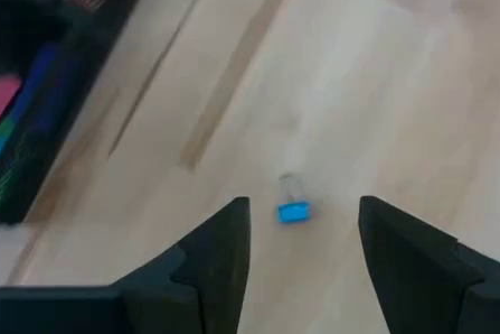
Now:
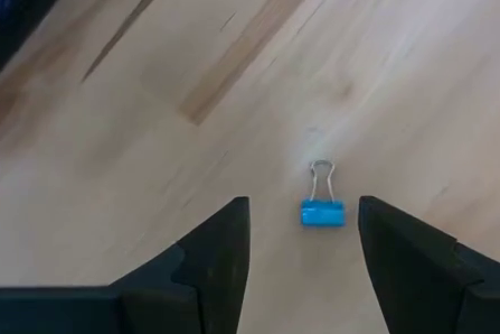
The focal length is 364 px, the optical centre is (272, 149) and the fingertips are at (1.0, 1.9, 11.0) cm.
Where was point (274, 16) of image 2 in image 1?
[231, 82]
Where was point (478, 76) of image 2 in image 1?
[383, 91]
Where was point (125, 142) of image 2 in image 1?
[146, 195]
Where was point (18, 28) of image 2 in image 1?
[59, 135]
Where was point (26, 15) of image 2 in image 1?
[63, 123]
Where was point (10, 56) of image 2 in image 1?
[57, 154]
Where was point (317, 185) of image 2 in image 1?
[289, 191]
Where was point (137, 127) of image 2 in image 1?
[152, 181]
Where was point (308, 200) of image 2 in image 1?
[283, 204]
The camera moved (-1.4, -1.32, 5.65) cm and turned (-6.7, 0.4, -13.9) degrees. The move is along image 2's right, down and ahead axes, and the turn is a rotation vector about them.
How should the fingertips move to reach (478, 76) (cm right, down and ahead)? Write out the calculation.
Match in image 1: (383, 91)
Lens distortion: small
Without the rotation = (383, 91) rotated by (6.7, -0.4, 13.9) degrees = (399, 76)
Shift in x = 399 - 478 = -79 px
Pixels from centre = 399 - 272 = 127 px
Depth = (focal length * move right - pixels from centre * move ahead) / shift = (364 * (-1.4) - 127 * 5.65) / (-79) = (-509.6 - 717.55) / (-79) = -1227.15 / (-79) = 15.5 cm
Right of the camera = (x - centre x) * depth / focal length = (478 - 272) * 15.5 / 364 = 8.8 cm
Down from the camera = (y - centre y) * depth / focal length = (76 - 149) * 15.5 / 364 = -3.1 cm
Offset = (right, down, depth) - fingertips = (8.8, -3.1, 15.5) - (1.0, 1.9, 11.0) = (7.8, -5.0, 4.5) cm
Is that point where the fingertips would close? no
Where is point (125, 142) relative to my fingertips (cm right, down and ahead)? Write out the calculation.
Match in image 1: (146, 195)
Lens distortion: small
Without the rotation = (146, 195) rotated by (6.7, -0.4, 13.9) degrees = (141, 121)
Shift in y = 121 - 142 = -21 px
Pixels from centre = 121 - 149 = -28 px
Depth = (focal length * move down - pixels from centre * move ahead) / shift = (364 * (-1.32) - (-28) * 5.65) / (-21) = (-480.48 - (-158.2)) / (-21) = -322.28 / (-21) = 15.3 cm
Right of the camera = (x - centre x) * depth / focal length = (125 - 272) * 15.3 / 364 = -6.2 cm
Down from the camera = (y - centre y) * depth / focal length = (142 - 149) * 15.3 / 364 = -0.3 cm
Offset = (right, down, depth) - fingertips = (-6.2, -0.3, 15.3) - (1.0, 1.9, 11.0) = (-7.2, -2.2, 4.3) cm
Is that point where the fingertips would close? no
